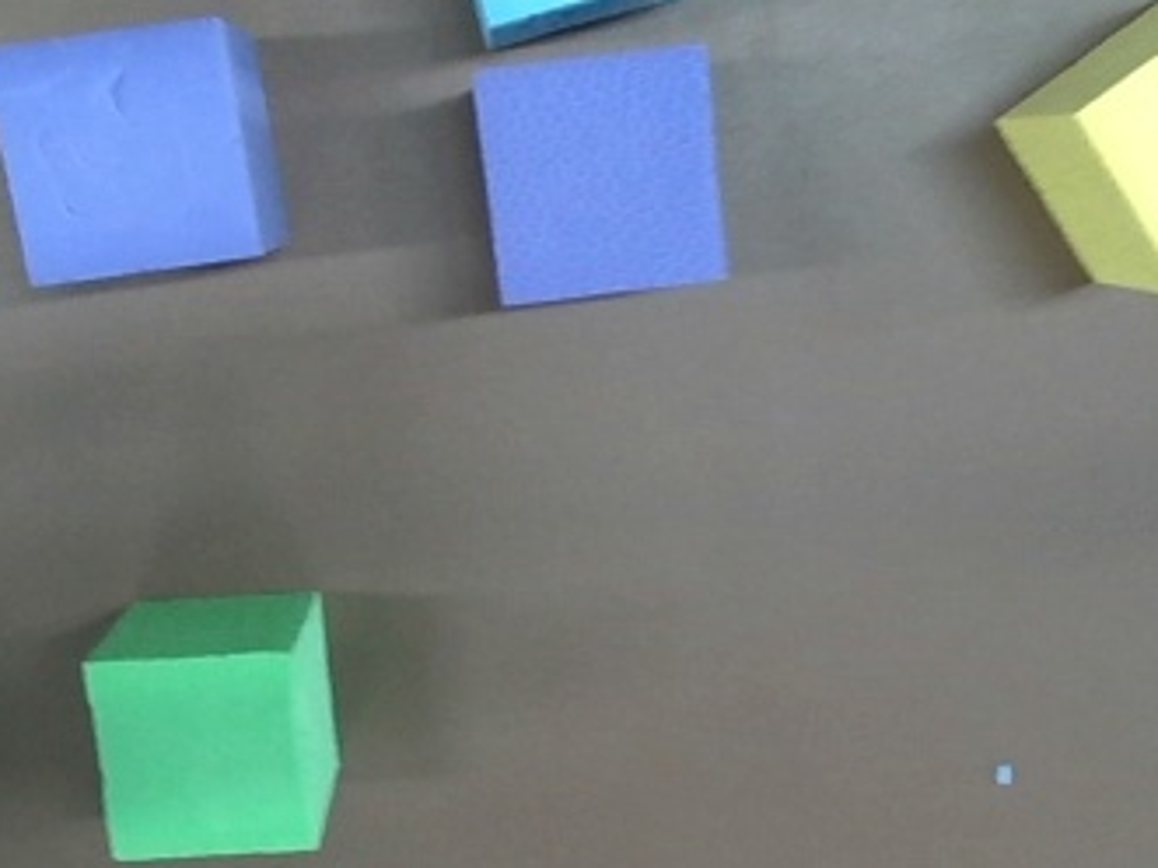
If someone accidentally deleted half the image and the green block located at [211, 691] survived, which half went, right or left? right
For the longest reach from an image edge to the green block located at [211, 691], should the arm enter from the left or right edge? right
